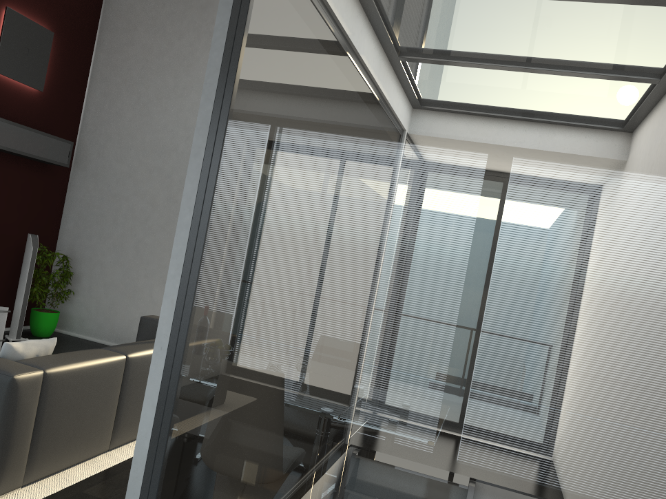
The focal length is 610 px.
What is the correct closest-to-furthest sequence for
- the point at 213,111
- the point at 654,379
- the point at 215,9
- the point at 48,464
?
the point at 654,379
the point at 213,111
the point at 48,464
the point at 215,9

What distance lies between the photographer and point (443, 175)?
1790 mm

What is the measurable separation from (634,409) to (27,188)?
691cm

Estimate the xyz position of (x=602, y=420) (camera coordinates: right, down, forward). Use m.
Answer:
(0.72, 0.46, 1.64)

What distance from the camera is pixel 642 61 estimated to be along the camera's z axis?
1.67m

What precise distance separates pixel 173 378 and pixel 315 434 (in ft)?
1.64

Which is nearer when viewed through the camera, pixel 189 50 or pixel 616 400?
pixel 616 400

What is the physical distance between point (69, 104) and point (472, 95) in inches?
264

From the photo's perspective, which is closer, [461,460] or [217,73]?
[461,460]

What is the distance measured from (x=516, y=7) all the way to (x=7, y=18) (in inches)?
240

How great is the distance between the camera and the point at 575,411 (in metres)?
1.66

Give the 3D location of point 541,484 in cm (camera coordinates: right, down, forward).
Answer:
(57, 64, 167)

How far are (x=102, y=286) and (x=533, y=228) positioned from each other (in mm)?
6549

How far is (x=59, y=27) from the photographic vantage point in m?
6.96

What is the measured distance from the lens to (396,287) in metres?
1.81

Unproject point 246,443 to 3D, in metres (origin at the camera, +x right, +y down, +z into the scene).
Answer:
(-0.27, 0.61, 1.90)

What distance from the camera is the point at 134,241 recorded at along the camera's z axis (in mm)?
7245

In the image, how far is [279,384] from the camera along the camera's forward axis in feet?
6.19

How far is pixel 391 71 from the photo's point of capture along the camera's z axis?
6.07 feet

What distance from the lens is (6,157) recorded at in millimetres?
6564

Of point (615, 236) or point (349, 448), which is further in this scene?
point (349, 448)

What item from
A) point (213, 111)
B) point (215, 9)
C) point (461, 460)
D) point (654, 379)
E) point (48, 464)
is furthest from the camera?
point (215, 9)

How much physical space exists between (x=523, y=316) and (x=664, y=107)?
674 millimetres
